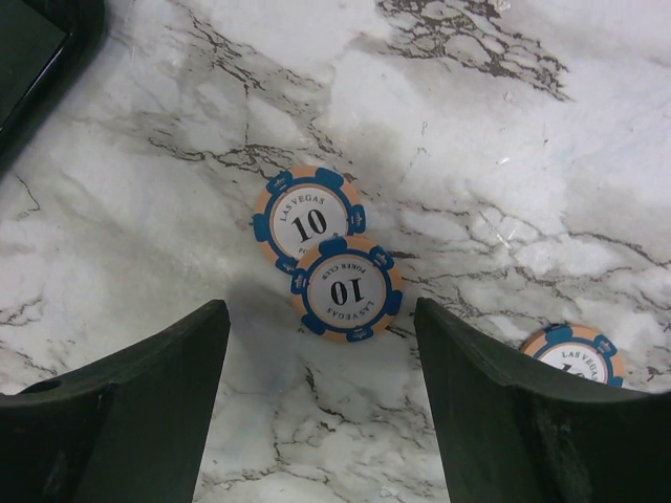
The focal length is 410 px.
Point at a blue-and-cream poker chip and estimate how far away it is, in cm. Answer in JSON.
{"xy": [577, 350], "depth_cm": 14.9}
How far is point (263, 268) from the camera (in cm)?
15.3
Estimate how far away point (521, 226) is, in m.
0.15
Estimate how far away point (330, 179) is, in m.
0.14
